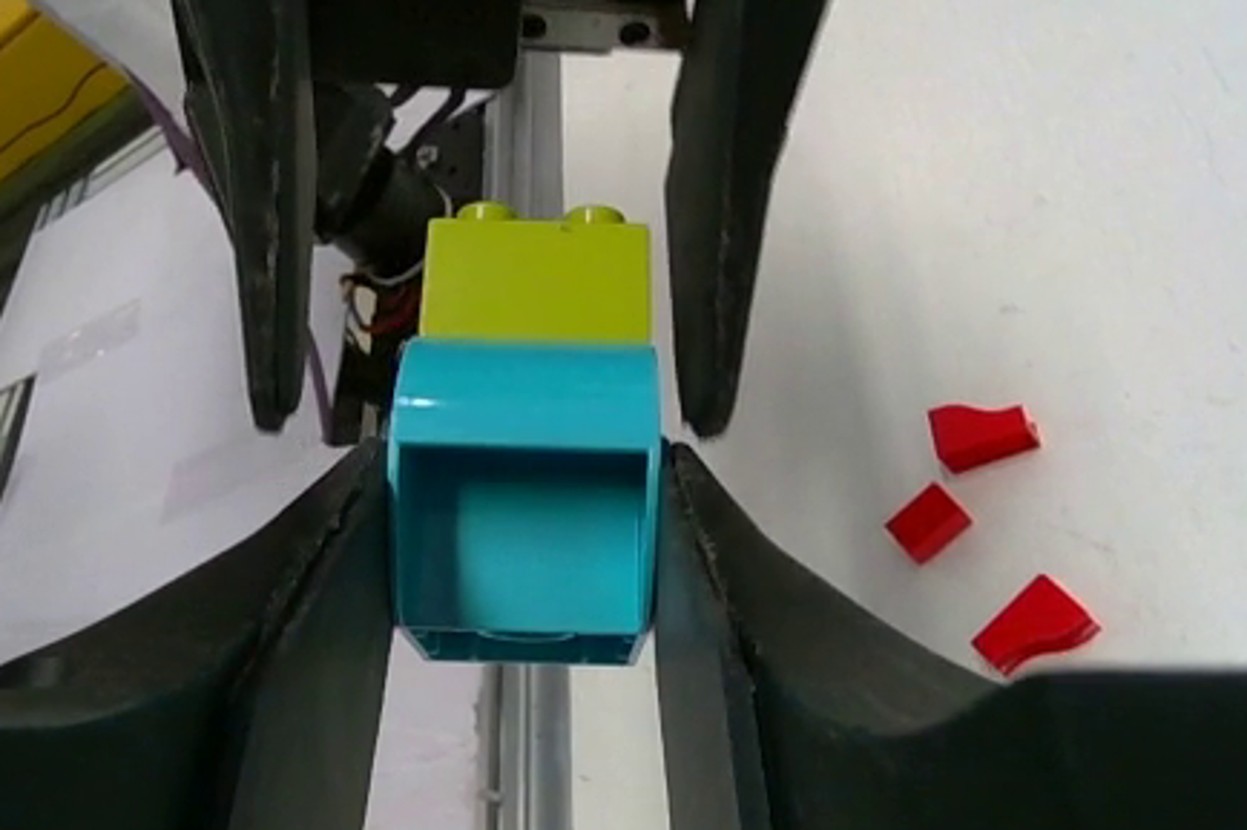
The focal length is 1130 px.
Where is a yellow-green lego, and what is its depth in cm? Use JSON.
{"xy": [541, 271], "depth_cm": 15.3}
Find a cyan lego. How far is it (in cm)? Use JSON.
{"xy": [521, 509], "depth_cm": 13.5}
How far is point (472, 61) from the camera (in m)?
0.20
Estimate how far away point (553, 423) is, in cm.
13.3
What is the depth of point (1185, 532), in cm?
34.2
